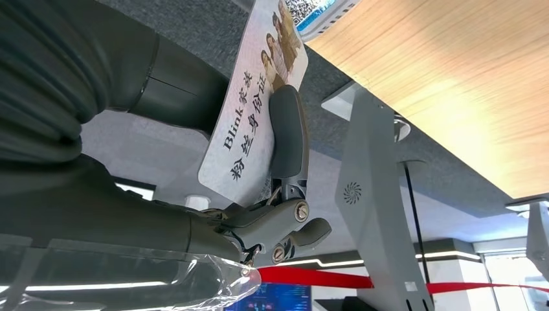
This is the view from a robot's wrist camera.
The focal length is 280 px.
(1) I'd like to know the distance between point (194, 201) and point (376, 272). Use m. Round it. Reply in plain English.
Solution: My estimate is 1.8 meters.
(2) What depth does the camera see point (376, 272) at (m)? Round it. Reply in plain English.
Solution: Depth: 1.0 meters.
(3) Next: point (196, 204) or point (411, 262), which is closer to the camera? Reply in plain English.
Solution: point (411, 262)
(4) the depth at point (194, 201) (m)? Round it. Reply in plain English.
Solution: Looks like 2.4 meters.
